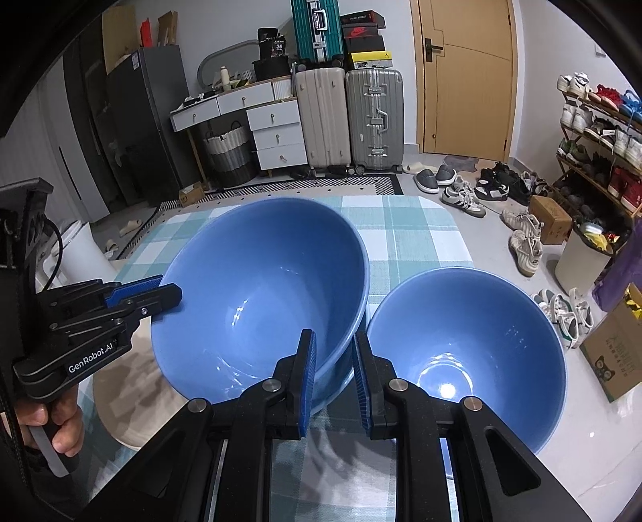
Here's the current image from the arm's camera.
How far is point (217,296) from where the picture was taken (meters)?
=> Roughly 0.222 meters.
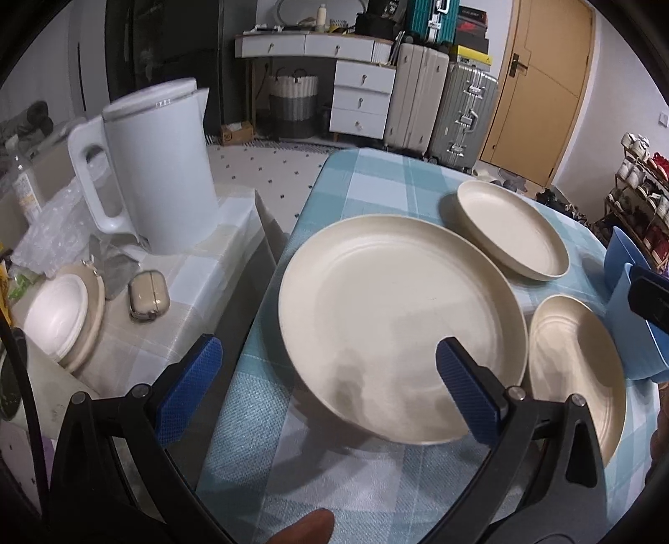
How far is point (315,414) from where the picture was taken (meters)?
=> Roughly 0.165 meters.
